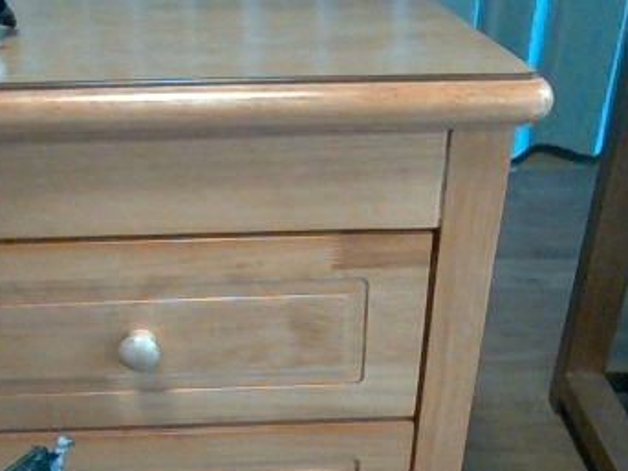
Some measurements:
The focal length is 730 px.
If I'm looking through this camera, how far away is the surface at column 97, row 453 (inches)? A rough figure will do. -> Approximately 20 inches.
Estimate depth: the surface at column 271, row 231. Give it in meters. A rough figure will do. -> Approximately 0.44 meters.
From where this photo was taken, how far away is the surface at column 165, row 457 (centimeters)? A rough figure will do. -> Approximately 51 centimeters.
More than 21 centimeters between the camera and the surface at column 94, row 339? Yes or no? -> Yes.
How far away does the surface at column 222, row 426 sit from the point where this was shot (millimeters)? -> Approximately 503 millimeters.
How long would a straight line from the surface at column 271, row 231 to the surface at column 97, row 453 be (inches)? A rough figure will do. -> Approximately 8 inches.
